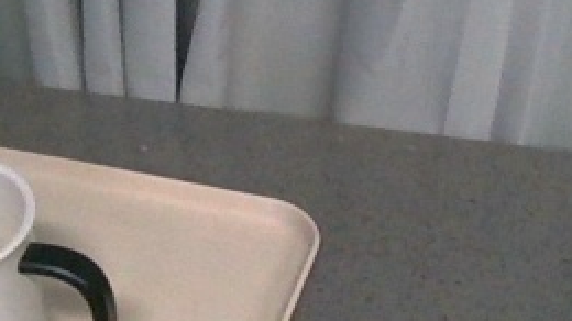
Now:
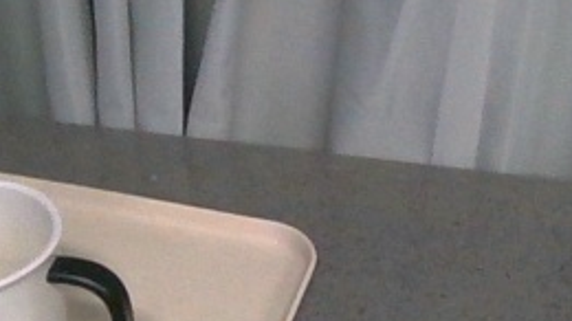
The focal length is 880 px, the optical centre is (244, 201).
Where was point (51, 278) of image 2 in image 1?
[23, 268]
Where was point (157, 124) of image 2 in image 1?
[148, 89]
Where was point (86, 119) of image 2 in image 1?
[72, 84]
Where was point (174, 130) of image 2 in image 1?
[167, 96]
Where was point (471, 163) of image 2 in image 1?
[487, 134]
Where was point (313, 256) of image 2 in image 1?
[316, 237]
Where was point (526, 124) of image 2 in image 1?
[547, 93]
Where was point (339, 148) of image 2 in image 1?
[345, 116]
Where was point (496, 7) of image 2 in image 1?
out of view
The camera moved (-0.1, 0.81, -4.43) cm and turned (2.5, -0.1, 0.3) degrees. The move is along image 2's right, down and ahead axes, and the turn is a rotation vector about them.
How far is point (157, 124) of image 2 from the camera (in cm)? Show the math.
Match in image 1: (148, 89)
Lens distortion: small
Corrected for the turn = (148, 89) rotated by (-2.5, 0.1, -0.3) degrees = (150, 128)
Disparity in x = 150 − 157 = -7 px, too small to triangulate
Depth by eye ≈ 66.4 cm
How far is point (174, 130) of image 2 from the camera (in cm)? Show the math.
Match in image 1: (167, 96)
Lens distortion: small
Corrected for the turn = (167, 96) rotated by (-2.5, 0.1, -0.3) degrees = (168, 135)
Disparity in x = 168 − 174 = -6 px, too small to triangulate
Depth by eye ≈ 66.6 cm
